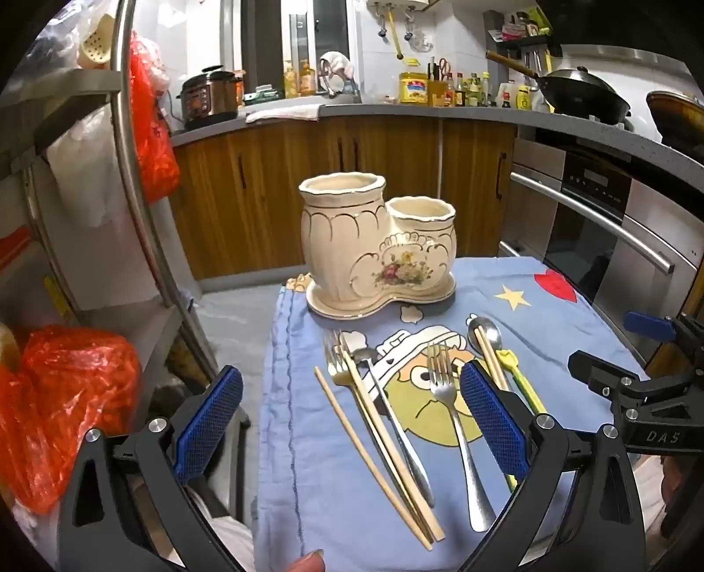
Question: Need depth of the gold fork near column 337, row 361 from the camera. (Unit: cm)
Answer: Close to 26.2 cm.

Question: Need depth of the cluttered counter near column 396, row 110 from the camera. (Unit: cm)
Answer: Close to 89.3 cm.

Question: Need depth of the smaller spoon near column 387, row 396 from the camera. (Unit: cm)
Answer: Close to 23.0 cm.

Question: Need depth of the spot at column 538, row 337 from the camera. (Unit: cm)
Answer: Close to 26.5 cm.

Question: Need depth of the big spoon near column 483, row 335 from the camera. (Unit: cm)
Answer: Close to 26.8 cm.

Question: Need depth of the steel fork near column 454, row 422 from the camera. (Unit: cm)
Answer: Close to 19.8 cm.

